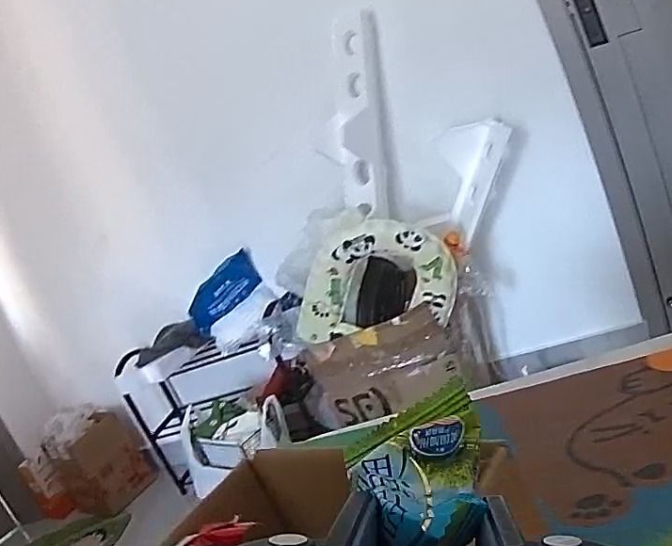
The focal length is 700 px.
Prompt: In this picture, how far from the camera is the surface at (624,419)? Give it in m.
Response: Somewhere near 0.421 m.

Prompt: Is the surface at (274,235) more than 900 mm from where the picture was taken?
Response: Yes

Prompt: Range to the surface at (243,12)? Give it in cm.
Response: I'd estimate 192.5 cm.

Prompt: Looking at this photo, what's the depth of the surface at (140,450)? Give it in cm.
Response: Estimated at 253.2 cm.

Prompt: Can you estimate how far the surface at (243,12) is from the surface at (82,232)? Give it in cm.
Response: Looks like 95.0 cm.

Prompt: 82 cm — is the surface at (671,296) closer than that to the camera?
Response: No

